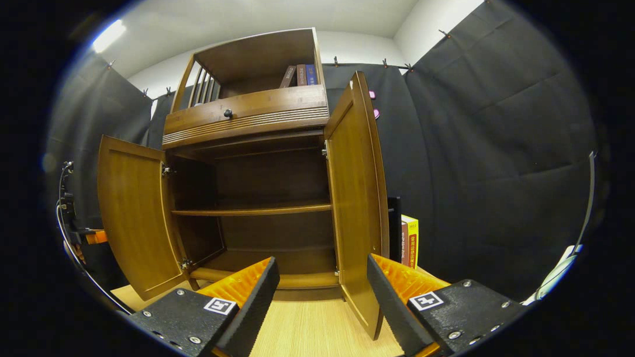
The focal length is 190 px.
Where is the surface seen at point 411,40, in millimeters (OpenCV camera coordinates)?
(1211, -1984, 1519)

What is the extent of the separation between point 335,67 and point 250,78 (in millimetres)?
642

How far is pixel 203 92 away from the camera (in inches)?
30.96

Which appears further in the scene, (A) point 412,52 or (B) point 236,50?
(A) point 412,52

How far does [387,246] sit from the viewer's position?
20.7cm

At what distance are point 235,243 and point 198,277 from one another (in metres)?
0.380

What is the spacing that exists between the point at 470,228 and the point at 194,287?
1.379 metres

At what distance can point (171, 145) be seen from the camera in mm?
472

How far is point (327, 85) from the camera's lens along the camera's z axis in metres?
1.127

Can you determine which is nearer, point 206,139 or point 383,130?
point 206,139

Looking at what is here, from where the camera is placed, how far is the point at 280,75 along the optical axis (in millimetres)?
926

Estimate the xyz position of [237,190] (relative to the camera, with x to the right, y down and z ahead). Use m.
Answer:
(-0.400, 0.069, 0.874)

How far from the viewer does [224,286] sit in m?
0.090

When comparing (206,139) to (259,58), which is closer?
(206,139)

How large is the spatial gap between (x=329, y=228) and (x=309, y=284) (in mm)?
375

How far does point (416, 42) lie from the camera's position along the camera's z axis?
1456mm

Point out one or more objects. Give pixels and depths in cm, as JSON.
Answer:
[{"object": "brown wooden shoe cabinet", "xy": [247, 116], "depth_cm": 48.9}]

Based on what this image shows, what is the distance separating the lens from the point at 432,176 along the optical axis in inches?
42.44
